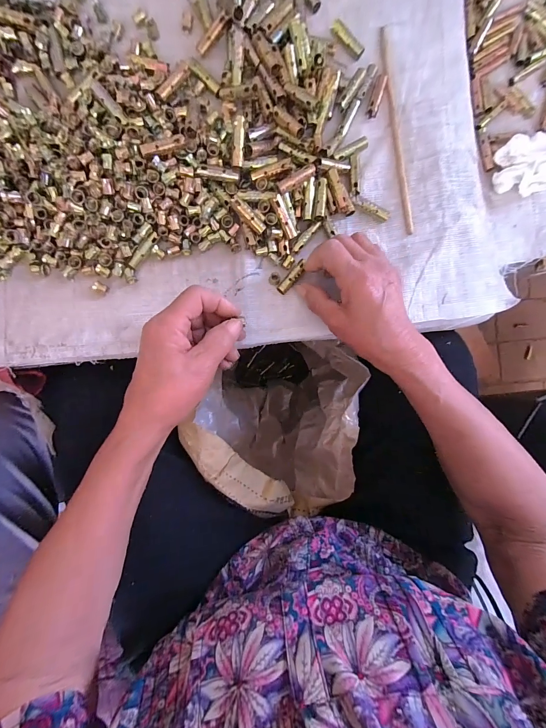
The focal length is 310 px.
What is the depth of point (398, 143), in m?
0.320
